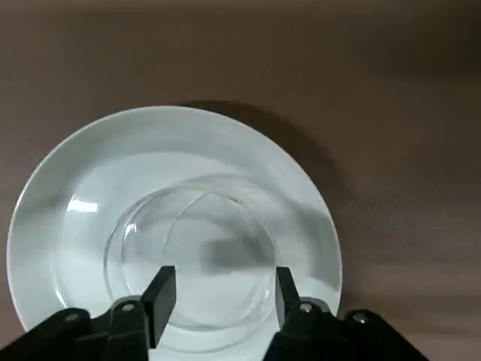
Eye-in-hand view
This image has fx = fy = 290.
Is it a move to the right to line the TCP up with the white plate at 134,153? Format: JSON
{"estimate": false}

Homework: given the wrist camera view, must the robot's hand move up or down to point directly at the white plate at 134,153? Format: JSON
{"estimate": "up"}

